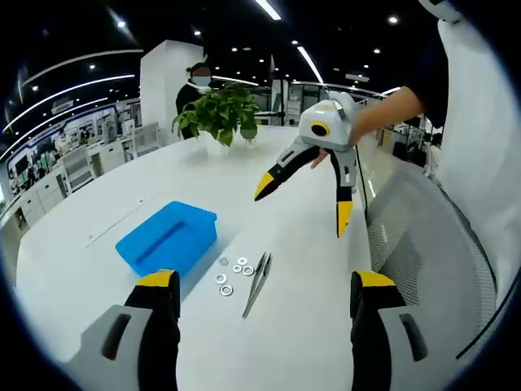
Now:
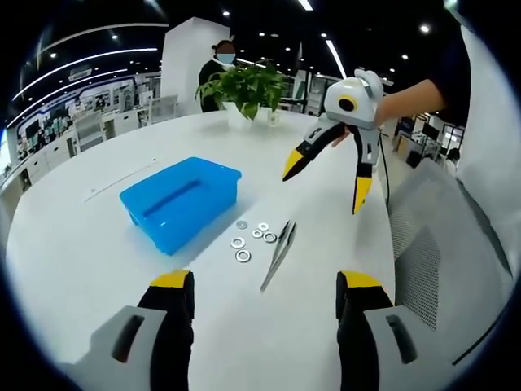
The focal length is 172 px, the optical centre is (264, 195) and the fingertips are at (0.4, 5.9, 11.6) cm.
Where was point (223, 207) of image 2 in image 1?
[205, 246]
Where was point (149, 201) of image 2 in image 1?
[140, 249]
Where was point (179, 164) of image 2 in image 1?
[163, 210]
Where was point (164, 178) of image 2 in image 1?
[151, 225]
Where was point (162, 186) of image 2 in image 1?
[150, 232]
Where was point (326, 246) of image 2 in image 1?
[303, 272]
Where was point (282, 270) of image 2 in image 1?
[260, 299]
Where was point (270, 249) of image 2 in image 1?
[249, 282]
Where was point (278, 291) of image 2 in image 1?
[258, 317]
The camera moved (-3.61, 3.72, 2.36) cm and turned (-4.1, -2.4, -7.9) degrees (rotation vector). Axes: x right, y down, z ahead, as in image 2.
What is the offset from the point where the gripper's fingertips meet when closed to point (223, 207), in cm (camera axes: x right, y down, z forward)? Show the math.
In image 1: (205, 246)
Lens distortion: too large to triangulate
Depth by eye ~ 26.3 cm
Right of the camera = (x - centre x) * depth / focal length = (223 - 264) * 26.3 / 172 = -6.3 cm
Down from the camera = (y - centre y) * depth / focal length = (207 - 195) * 26.3 / 172 = 1.8 cm
From the fingertips = (right, down, depth) - fingertips = (-6.3, 1.8, 26.3) - (0.4, 5.9, 11.6) = (-6.7, -4.1, 14.7) cm
Would closing now pinch that exact spot? no
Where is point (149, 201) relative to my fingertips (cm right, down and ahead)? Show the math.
In image 1: (140, 249)
Lens distortion: too large to triangulate
Depth by eye ~ 24.0 cm
Right of the camera ~ -19.1 cm
Down from the camera ~ 1.0 cm
From the fingertips = (right, down, depth) - fingertips = (-19.1, 1.0, 24.0) - (0.4, 5.9, 11.6) = (-19.5, -4.9, 12.4) cm
Would closing now pinch that exact spot? no
